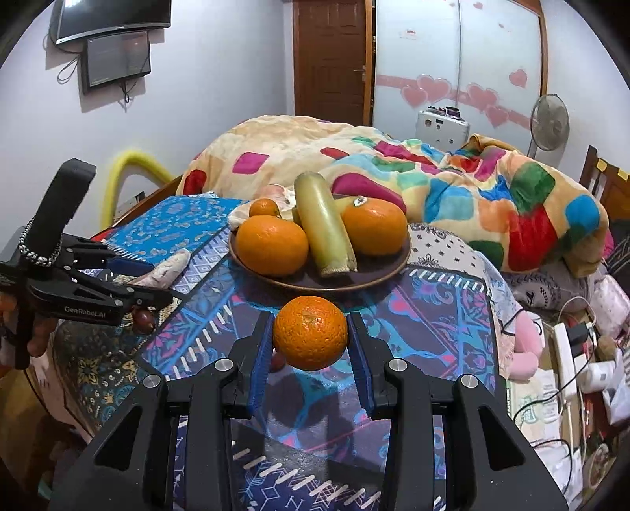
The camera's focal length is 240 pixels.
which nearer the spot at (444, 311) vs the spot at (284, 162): The spot at (444, 311).
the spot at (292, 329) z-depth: 0.103 m.
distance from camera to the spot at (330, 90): 2.147 m.
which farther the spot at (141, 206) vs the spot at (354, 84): The spot at (354, 84).
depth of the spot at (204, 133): 1.456 m.
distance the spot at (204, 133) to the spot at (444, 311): 1.805 m.
